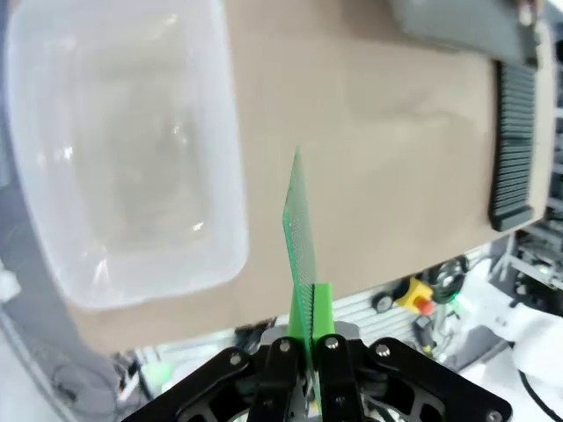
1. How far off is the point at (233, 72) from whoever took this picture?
approximately 36.5 centimetres
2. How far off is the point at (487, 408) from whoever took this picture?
approximately 6.5 centimetres
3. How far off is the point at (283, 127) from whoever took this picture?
approximately 41.0 centimetres
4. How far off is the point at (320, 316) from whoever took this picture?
approximately 12.6 centimetres
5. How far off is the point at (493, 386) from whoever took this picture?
approximately 261.4 centimetres
